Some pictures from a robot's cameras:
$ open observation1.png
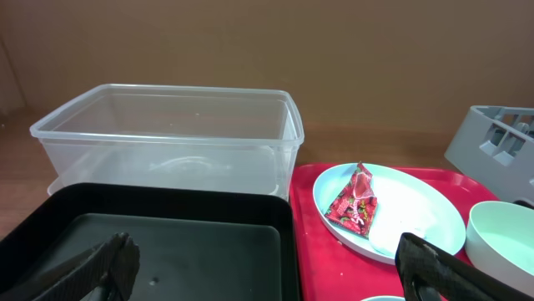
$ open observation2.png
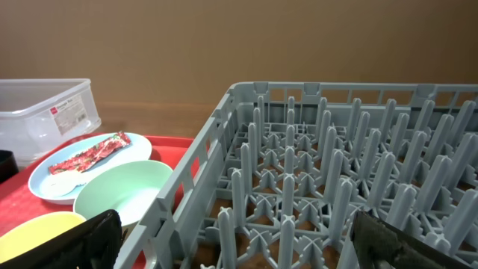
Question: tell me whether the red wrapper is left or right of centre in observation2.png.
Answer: left

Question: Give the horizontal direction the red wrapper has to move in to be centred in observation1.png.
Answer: left

